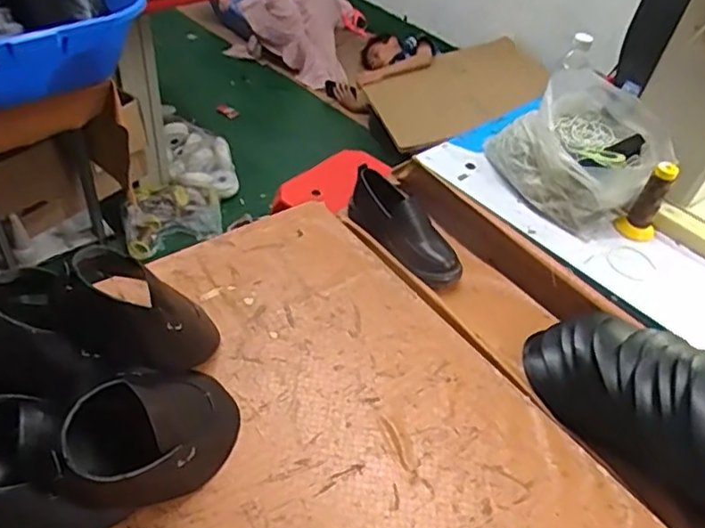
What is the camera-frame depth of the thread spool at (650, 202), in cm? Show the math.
Edge pixels: (678, 167), (625, 238)
Physical size parallel to the image plane ≈ 13.6 cm
Size in the image = √((678 - 625)² + (238 - 167)²) = 89 px
Focal length ≈ 630 px
Distance = focal length · physical size / size in the image = 630 · 13.6 / 89 = 96.3 cm
